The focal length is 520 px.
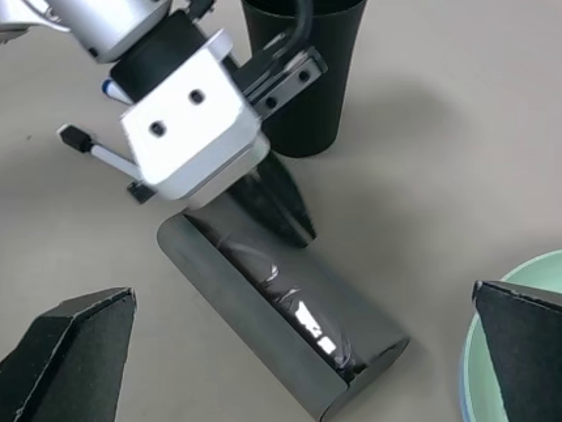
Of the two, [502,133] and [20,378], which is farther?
[502,133]

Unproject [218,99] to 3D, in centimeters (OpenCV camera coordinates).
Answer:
(-2.4, -4.2, 19.8)

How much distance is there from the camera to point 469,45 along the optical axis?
48.8 centimetres

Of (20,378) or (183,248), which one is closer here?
(20,378)

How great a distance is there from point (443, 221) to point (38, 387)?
32.1 cm

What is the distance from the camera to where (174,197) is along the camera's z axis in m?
0.20

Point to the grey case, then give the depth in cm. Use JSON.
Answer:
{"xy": [279, 314], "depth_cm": 27.4}

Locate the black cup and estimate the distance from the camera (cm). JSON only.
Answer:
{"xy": [305, 41], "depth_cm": 23.4}

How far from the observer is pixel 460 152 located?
1.292 feet

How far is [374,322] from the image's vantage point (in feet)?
0.90

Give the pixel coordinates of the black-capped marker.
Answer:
(98, 152)

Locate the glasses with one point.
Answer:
(307, 316)

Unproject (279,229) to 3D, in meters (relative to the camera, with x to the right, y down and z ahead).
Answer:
(-0.001, 0.011, 0.303)

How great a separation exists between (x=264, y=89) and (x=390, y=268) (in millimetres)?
150

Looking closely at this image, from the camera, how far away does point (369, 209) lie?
355 millimetres

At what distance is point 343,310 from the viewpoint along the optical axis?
0.897 feet

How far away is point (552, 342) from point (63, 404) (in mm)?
73

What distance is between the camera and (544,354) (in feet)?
0.27

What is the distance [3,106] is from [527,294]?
463 mm

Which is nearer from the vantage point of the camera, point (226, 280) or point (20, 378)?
point (20, 378)

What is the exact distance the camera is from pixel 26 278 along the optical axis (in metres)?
0.32
